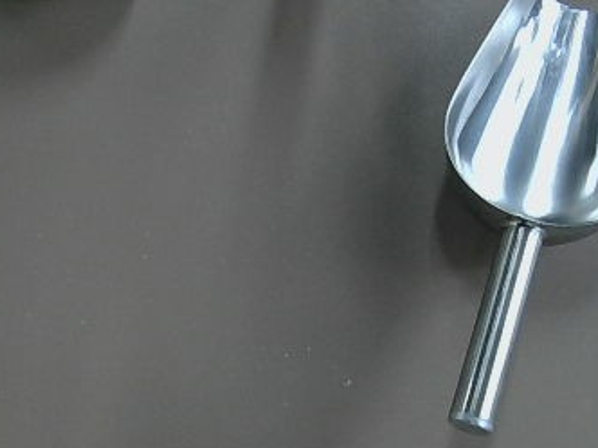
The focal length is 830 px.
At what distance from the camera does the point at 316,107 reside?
0.441 meters

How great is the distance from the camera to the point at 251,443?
0.391 meters

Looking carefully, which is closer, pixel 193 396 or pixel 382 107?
pixel 193 396

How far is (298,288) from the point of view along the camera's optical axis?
1.353 ft

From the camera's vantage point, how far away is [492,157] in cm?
39.5

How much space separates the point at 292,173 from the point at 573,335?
0.161 meters

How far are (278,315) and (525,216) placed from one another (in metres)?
0.128

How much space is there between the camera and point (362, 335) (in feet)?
1.321

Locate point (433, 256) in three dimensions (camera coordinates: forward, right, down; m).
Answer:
(0.412, 0.067, 0.016)

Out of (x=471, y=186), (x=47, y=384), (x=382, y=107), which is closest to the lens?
(x=471, y=186)

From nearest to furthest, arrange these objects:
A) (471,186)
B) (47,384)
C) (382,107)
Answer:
1. (471,186)
2. (47,384)
3. (382,107)

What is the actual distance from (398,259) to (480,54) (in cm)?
10.7

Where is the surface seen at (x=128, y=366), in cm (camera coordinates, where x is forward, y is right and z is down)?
(40.7, -8.3, 7.0)

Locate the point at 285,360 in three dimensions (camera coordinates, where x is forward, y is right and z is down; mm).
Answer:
(402, -7, 67)

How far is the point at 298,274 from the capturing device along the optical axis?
415 mm

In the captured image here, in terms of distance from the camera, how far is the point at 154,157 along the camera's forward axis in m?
0.439

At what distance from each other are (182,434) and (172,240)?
0.320 ft

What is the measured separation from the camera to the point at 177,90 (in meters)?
0.450

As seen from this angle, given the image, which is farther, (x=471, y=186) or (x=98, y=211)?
(x=98, y=211)

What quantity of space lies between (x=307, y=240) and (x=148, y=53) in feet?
0.447

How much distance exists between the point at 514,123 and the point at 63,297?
23.8 centimetres

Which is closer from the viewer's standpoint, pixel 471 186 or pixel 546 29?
pixel 471 186

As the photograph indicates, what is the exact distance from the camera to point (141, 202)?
433 millimetres
